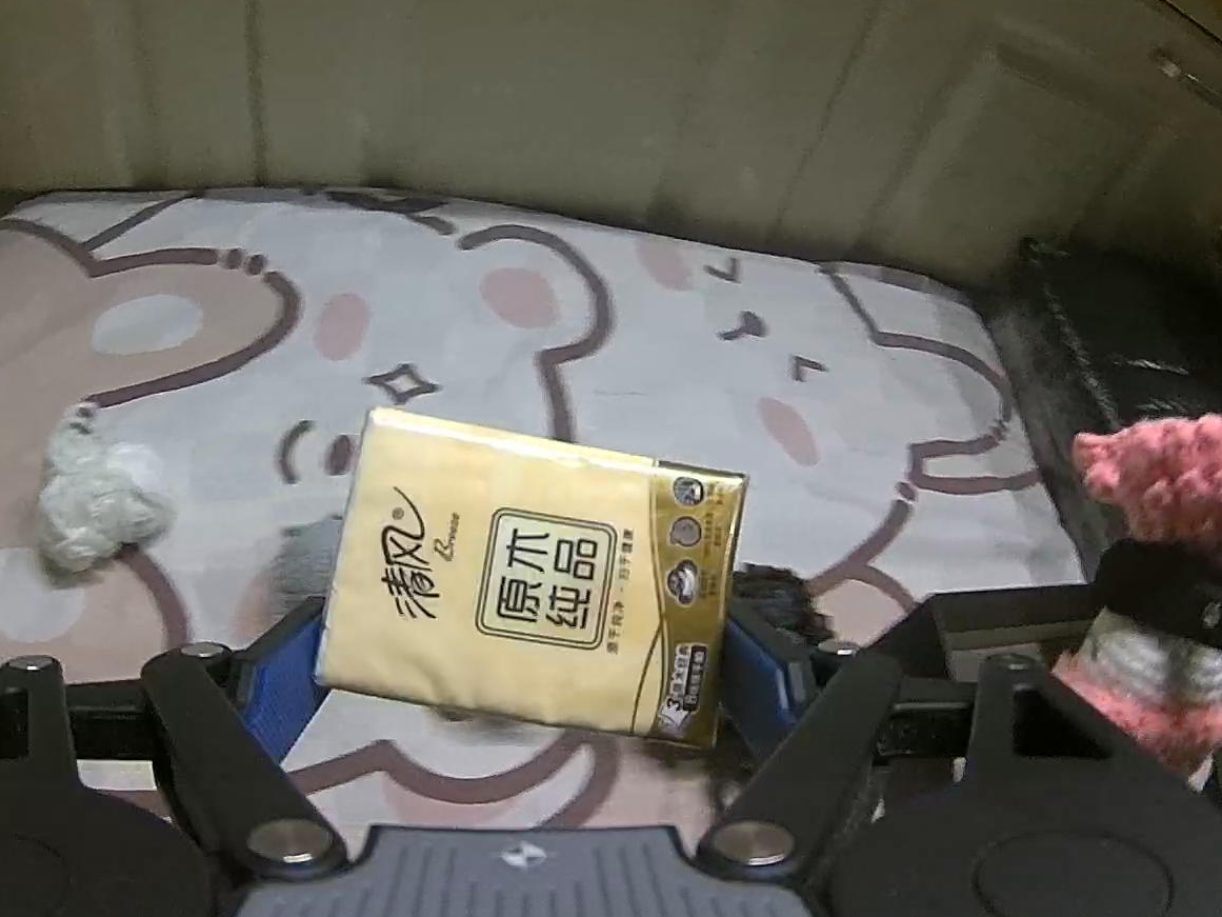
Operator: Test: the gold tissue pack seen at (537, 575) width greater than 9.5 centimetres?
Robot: No.
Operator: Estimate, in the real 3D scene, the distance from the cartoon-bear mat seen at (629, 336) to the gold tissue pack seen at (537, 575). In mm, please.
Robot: roughly 335 millimetres
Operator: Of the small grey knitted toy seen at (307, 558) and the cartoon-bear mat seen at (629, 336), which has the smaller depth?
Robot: the small grey knitted toy
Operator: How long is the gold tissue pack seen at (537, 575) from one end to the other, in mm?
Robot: Somewhere around 68 millimetres.
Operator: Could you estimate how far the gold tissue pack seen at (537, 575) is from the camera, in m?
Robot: Its depth is about 0.131 metres.
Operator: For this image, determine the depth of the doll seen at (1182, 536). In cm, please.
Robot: It's 12.9 centimetres away.
